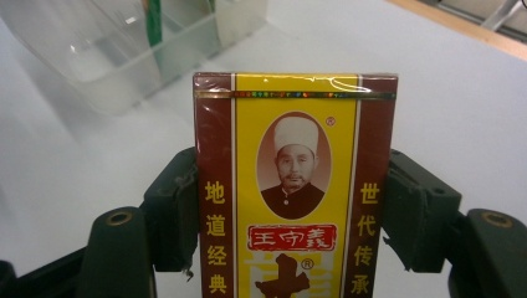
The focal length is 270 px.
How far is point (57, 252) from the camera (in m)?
0.20
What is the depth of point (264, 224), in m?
0.09
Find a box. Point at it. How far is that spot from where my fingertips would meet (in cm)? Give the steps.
Where the fingertips would meet: at (284, 164), depth ≈ 11.2 cm
Box: at (293, 128), depth ≈ 8.0 cm
Forward = object depth - fingertip depth = 8.0 - 11.2 = -3.2 cm
Right of the fingertips ≈ 0.0 cm
Down from the fingertips ≈ -1.2 cm
Total distance = sqrt(forward^2 + right^2 + down^2) = sqrt((-3.2)^2 + 0.0^2 + (-1.2)^2) = 3.4 cm
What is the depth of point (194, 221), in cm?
8.1
